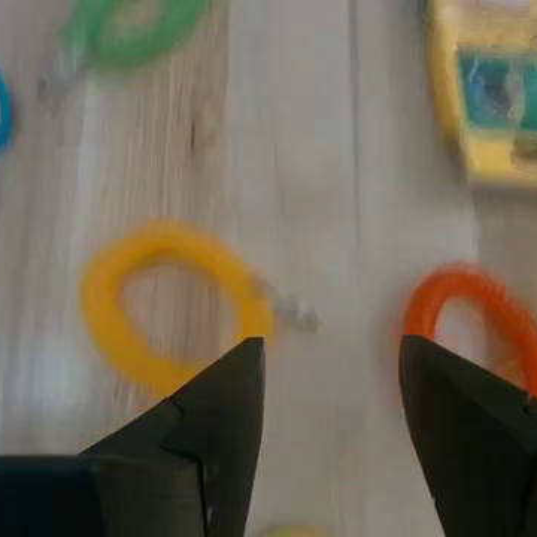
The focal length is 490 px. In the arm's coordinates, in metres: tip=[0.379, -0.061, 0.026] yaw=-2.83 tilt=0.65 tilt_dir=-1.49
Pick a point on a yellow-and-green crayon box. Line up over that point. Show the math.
Yellow-and-green crayon box: at (530, 90)
Spot straight below the gripper: (307, 370)
Offset right in the picture ≈ 0.080 m
Offset up in the picture ≈ 0.098 m
Picture right, in the arm's axes = (cos(yaw), sin(yaw)) = (cos(-2.83), sin(-2.83)) = (-0.952, -0.307)
Picture up, in the arm's axes = (-sin(yaw), cos(yaw)) = (0.307, -0.952)
Move = offset right · picture right + offset up · picture up = 0.080 · (-0.952, -0.307) + 0.098 · (0.307, -0.952) = (-0.046, -0.118) m
Target = tip + move = (0.379, -0.061) + (-0.046, -0.118) = (0.333, -0.179) m
Length of the move = √((-0.046)² + (-0.118)²) = 0.127 m
Already lined up (within 0.02 m)? 0.127 ≥ 0.02, so no
